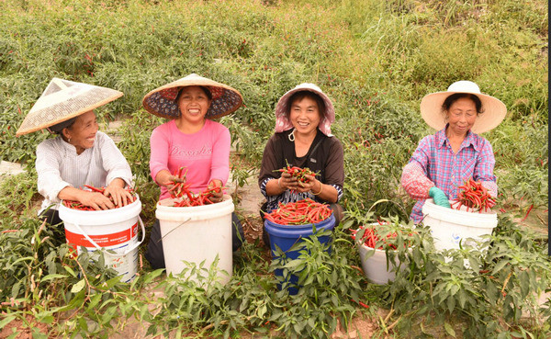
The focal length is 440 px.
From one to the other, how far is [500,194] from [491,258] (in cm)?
138

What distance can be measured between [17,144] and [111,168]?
6.02 ft

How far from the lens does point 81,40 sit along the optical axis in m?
5.38

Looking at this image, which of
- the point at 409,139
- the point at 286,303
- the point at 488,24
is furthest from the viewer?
the point at 488,24

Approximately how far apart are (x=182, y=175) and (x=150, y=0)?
6.09 metres

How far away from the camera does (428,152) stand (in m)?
3.05

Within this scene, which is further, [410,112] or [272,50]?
[272,50]

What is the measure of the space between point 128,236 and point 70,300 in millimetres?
452

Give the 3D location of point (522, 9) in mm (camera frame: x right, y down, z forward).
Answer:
(4076, -2642, 7230)

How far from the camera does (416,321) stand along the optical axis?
236 centimetres

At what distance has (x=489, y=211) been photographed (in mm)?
2564

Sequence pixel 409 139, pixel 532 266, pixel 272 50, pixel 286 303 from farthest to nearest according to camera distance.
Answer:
pixel 272 50 → pixel 409 139 → pixel 286 303 → pixel 532 266

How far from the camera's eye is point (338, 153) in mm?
2992

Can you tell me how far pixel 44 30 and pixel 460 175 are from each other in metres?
5.82

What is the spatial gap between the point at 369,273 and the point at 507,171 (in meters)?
2.62

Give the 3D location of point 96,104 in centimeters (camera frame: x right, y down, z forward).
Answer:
(-110, -40, 269)

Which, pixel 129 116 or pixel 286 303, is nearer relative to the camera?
pixel 286 303

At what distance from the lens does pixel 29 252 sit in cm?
246

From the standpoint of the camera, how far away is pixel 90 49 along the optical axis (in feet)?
17.6

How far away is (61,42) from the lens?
5316 mm

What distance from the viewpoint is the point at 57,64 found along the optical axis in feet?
17.3

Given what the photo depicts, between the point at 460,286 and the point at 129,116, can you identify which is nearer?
the point at 460,286

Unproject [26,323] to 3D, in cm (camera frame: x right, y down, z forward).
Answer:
(-121, 75, 213)
